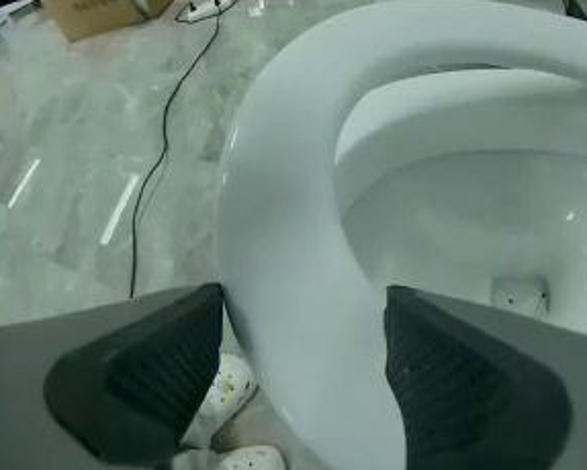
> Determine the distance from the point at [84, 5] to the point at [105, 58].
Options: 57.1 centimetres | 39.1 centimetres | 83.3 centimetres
39.1 centimetres
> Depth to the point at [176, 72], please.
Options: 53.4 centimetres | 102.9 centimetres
102.9 centimetres
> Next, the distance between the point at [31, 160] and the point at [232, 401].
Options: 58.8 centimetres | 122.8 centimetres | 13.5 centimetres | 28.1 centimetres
122.8 centimetres
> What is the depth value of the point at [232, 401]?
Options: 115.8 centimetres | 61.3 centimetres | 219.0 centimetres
61.3 centimetres
